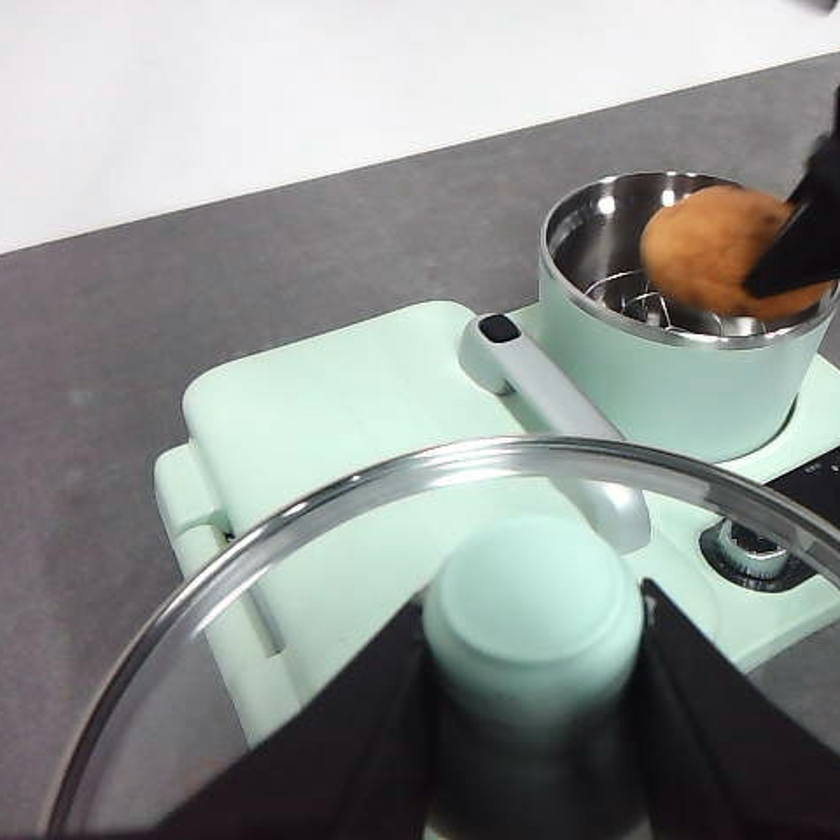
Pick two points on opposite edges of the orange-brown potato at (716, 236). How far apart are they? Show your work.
Real size ≈ 7.2 cm
Edges: (693, 192), (759, 318)
Size in pixels = sqrt((759 - 693)^2 + (318 - 192)^2) = 142 px
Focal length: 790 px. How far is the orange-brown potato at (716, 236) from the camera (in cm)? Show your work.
Depth = focal length * real size / size in pixels = 790 * 7.2 / 142 = 40.1 cm
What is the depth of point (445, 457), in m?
0.19
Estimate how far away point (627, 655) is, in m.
0.10
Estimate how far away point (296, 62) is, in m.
0.65
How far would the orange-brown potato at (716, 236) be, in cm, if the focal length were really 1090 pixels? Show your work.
Depth = focal length * real size / size in pixels = 1090 * 7.2 / 142 = 55.3 cm
